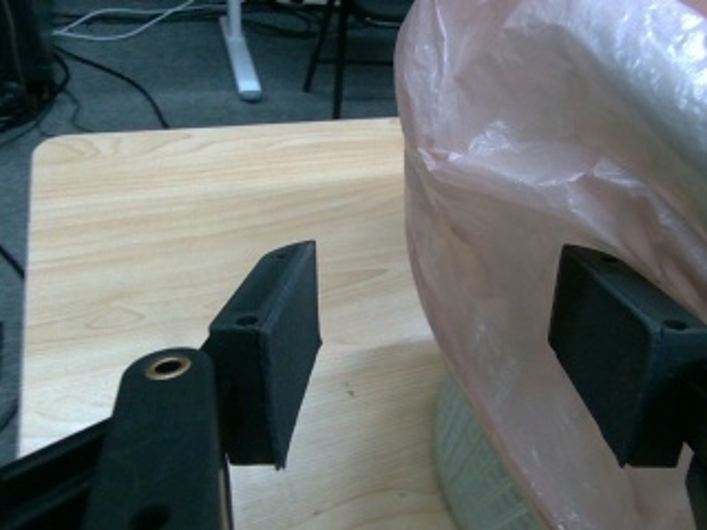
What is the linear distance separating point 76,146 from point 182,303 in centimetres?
18.6

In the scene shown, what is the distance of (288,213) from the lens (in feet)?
1.299

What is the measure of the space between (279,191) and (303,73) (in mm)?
1396

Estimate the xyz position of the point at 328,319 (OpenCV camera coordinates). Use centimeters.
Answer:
(-1.7, 3.8, 33.4)

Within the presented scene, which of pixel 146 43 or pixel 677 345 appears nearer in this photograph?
pixel 677 345

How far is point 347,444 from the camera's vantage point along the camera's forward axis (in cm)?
28.0

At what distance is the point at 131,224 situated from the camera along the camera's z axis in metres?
0.365

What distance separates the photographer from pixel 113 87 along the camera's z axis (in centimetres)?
146.0

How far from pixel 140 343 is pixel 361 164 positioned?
0.247 metres

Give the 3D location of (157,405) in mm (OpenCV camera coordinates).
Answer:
(-25, 18, 63)

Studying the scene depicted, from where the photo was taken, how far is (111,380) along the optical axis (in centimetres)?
28.7

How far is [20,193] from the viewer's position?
3.858 feet

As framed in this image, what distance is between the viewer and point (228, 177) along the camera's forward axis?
412mm

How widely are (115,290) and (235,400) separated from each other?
28.3 centimetres

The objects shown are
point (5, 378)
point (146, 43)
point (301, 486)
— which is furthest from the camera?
point (146, 43)

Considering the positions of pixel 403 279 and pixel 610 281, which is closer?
pixel 610 281

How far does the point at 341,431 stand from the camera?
0.285 metres
